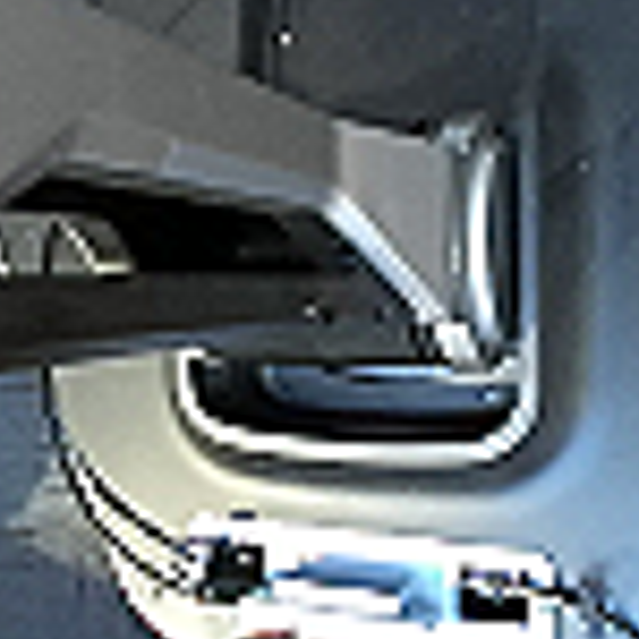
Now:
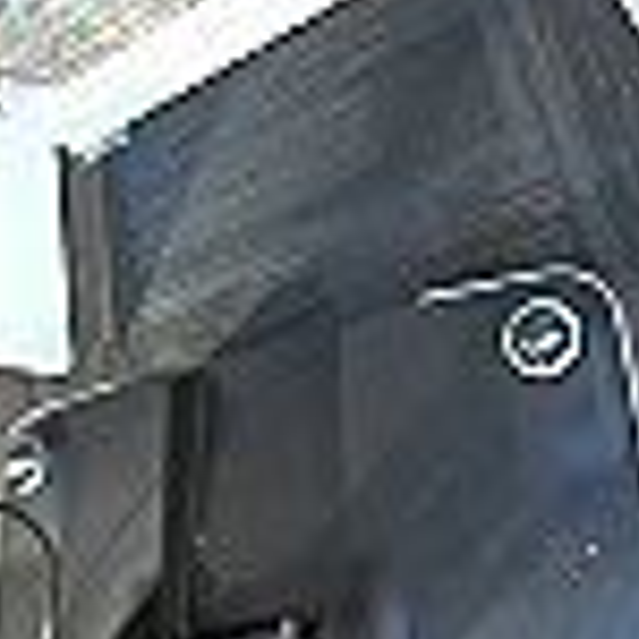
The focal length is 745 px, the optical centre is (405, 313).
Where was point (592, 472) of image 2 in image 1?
out of view
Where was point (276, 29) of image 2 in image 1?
out of view
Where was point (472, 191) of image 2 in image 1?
out of view
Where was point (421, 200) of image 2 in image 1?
out of view
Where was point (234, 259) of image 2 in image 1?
out of view
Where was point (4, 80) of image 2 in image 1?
out of view
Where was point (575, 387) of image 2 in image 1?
out of view
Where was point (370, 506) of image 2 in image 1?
out of view
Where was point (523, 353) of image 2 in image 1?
out of view
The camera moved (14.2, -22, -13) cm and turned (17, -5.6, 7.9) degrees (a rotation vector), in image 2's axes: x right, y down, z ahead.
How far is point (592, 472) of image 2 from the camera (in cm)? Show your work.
Match in image 1: out of view, so can't triangulate
Depth by eye ~ 49.5 cm
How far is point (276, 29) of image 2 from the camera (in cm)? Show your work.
Match in image 1: out of view, so can't triangulate
Depth by eye ~ 105.8 cm
